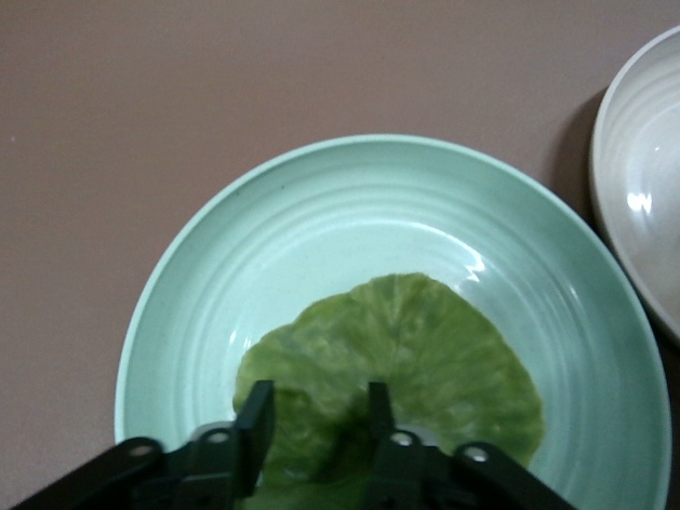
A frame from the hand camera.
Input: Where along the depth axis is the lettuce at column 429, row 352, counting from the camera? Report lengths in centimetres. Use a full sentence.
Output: Looking through the camera, the lettuce at column 429, row 352 is about 16.2 cm away.
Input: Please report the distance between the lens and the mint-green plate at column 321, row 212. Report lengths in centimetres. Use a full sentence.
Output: The range from the camera to the mint-green plate at column 321, row 212 is 18.7 cm.
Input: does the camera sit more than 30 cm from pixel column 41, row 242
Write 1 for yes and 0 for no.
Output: 0
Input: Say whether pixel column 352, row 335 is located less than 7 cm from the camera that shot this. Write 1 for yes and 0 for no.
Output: 0
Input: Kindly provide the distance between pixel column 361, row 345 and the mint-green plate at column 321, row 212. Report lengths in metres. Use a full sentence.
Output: Taking depth into account, pixel column 361, row 345 and the mint-green plate at column 321, row 212 are 0.061 m apart.
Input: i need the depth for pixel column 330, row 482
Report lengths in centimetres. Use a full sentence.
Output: From where the picture was taken, pixel column 330, row 482 is about 14.9 cm away.
